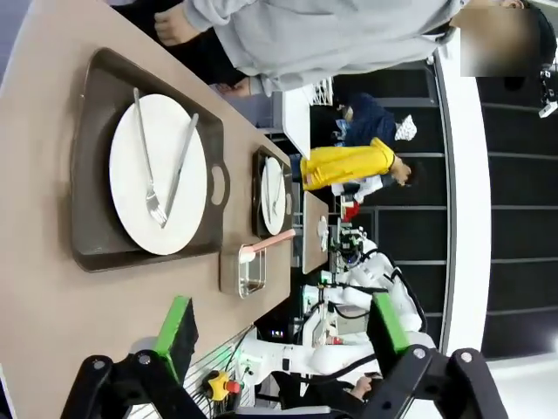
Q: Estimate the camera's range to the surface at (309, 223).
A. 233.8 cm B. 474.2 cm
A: A
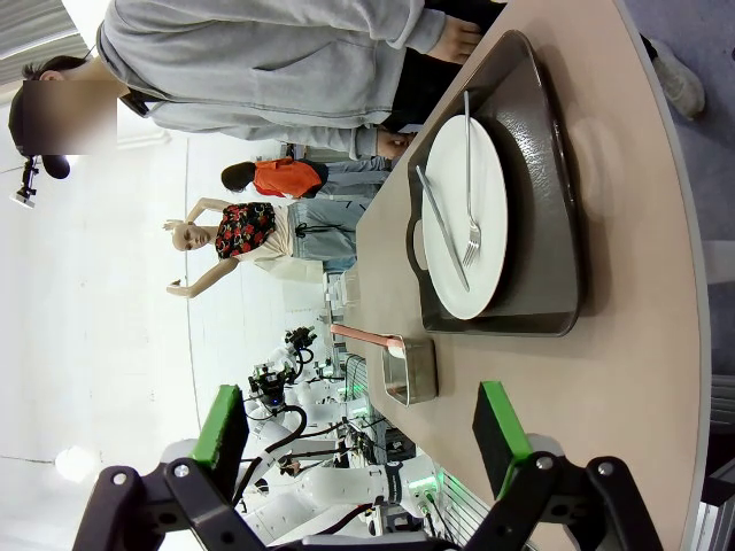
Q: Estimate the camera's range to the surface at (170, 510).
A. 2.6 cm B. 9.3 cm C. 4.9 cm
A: B
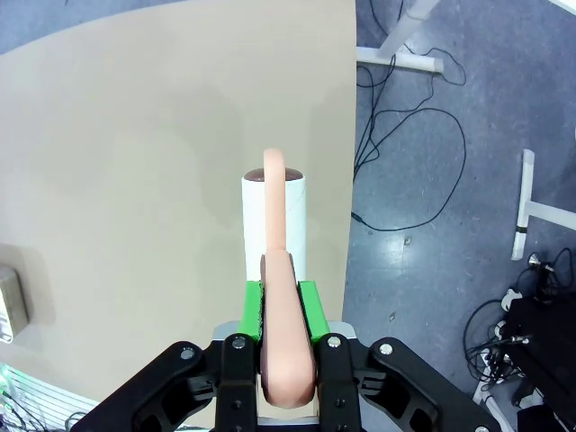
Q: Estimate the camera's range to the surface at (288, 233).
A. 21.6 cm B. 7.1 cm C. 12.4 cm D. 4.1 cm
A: A
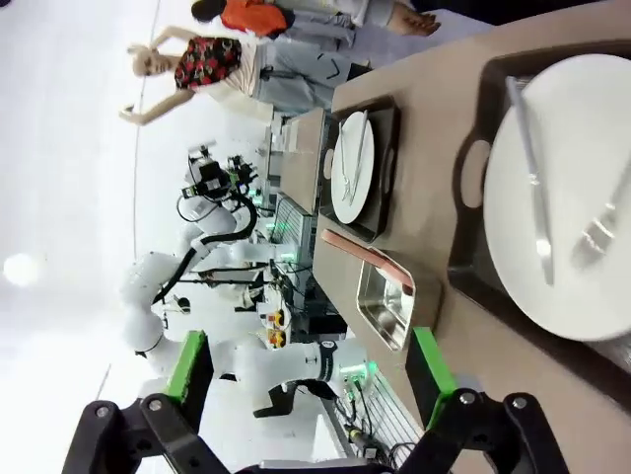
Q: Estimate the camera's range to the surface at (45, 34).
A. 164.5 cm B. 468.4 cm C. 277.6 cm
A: C
